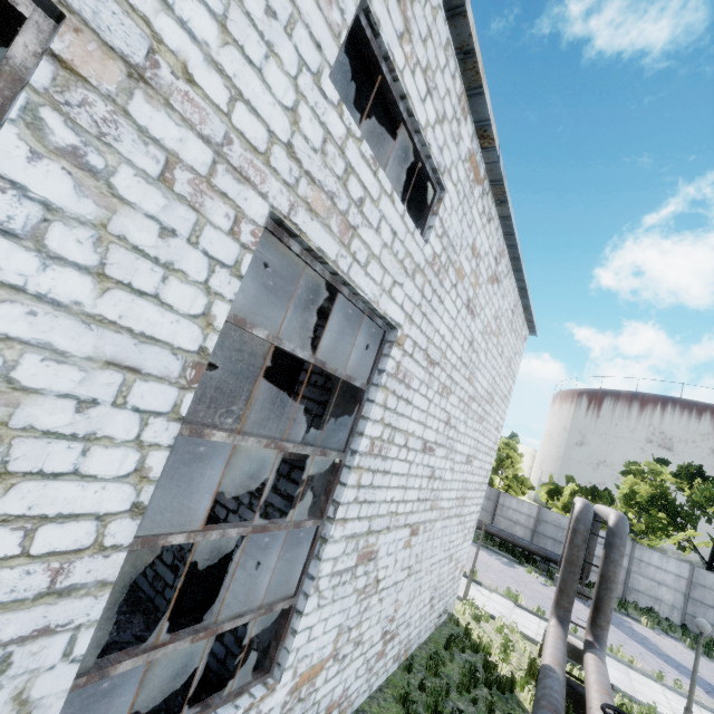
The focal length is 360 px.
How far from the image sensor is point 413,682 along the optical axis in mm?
8516

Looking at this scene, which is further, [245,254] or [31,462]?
[245,254]

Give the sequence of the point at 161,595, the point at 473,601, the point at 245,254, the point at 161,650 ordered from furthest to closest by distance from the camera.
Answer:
the point at 473,601 > the point at 161,595 > the point at 161,650 > the point at 245,254

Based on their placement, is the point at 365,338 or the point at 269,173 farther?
the point at 365,338

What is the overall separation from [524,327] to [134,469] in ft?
45.7

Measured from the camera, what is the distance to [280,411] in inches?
319

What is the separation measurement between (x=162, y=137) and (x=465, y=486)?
1121cm

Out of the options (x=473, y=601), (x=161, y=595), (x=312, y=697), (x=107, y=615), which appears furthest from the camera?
(x=473, y=601)

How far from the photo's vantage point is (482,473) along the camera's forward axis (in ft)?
41.3

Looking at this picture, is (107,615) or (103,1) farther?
(107,615)

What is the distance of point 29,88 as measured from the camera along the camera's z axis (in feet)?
6.06

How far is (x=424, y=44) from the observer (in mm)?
4660

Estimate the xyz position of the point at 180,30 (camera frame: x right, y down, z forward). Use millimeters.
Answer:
(-1166, -2151, 2354)

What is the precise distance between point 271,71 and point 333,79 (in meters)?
4.68

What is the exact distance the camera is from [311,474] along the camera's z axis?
6.00 metres

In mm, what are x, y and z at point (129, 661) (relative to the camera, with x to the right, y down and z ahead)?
(-1964, 2630, 3088)

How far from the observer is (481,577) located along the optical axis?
1800 centimetres

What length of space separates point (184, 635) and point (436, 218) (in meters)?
6.37

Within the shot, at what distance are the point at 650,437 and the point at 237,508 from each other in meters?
92.6

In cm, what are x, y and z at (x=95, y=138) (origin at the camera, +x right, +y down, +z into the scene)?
(-154, -129, 210)

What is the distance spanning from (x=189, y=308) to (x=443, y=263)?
4.87m

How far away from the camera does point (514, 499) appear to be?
2792cm

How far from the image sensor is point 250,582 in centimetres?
639
